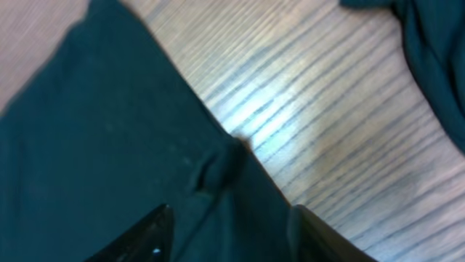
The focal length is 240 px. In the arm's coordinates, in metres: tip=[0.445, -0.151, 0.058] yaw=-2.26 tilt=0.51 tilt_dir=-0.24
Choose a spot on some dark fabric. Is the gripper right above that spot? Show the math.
Dark fabric: pixel (431, 18)
Where the gripper would land: (254, 183)
Error right in the picture ≈ 0.096 m
Error up in the picture ≈ 0.094 m
Picture right, in the arm's axes = (cos(yaw), sin(yaw)) = (cos(-2.26), sin(-2.26)) = (-0.636, -0.772)
Picture up, in the arm's axes = (-sin(yaw), cos(yaw)) = (0.772, -0.636)
Move = error right * picture right + error up * picture up = 0.096 * (-0.636, -0.772) + 0.094 * (0.772, -0.636) = (0.012, -0.134) m
Target = tip + move = (0.445, -0.151) + (0.012, -0.134) = (0.457, -0.285) m
Distance to move = sqrt(0.012^2 + (-0.134)^2) = 0.135 m
Lined up (within 0.02 m)? 0.135 >= 0.02, so no
